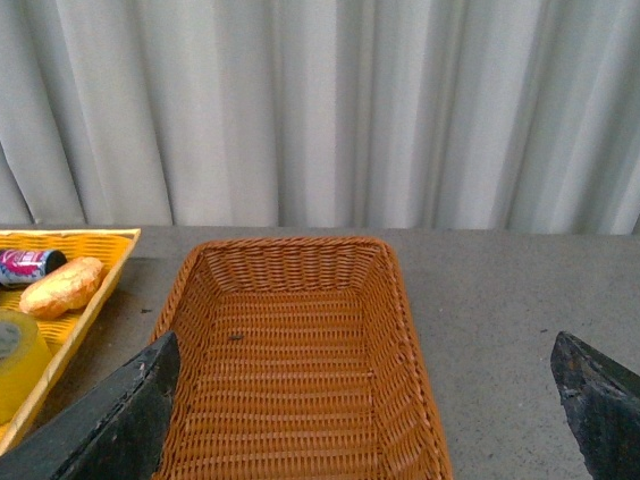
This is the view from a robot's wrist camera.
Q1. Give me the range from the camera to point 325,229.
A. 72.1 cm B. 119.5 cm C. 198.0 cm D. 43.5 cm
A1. A. 72.1 cm

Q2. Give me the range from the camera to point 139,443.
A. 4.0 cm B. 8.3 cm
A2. B. 8.3 cm

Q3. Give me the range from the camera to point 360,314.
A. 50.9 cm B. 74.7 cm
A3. A. 50.9 cm

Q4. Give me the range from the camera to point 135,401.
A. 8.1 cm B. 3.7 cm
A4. A. 8.1 cm

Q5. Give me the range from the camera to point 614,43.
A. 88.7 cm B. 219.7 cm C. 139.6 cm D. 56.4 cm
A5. D. 56.4 cm

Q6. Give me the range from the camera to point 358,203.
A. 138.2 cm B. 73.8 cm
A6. B. 73.8 cm

